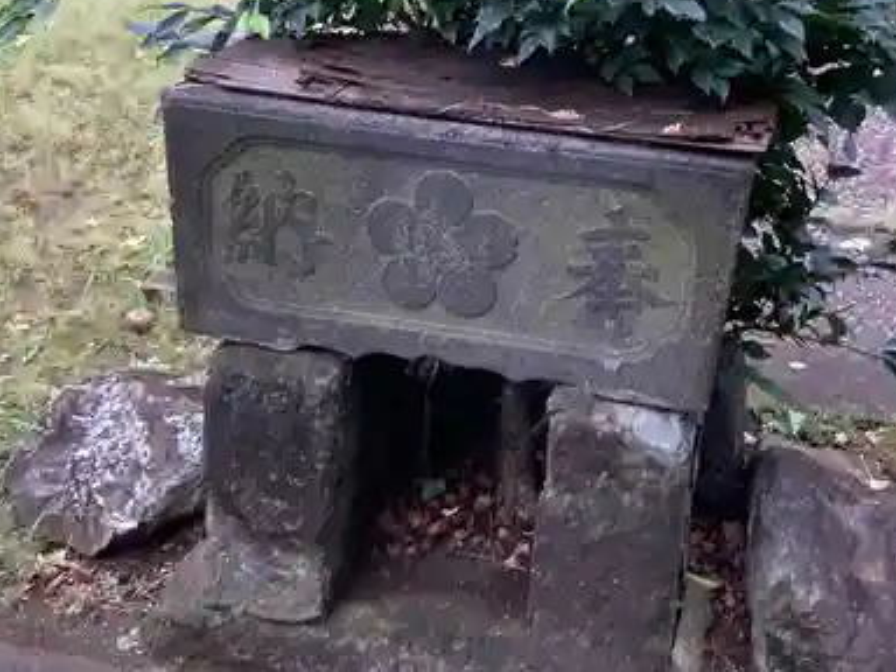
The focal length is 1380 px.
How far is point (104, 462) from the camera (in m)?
2.160
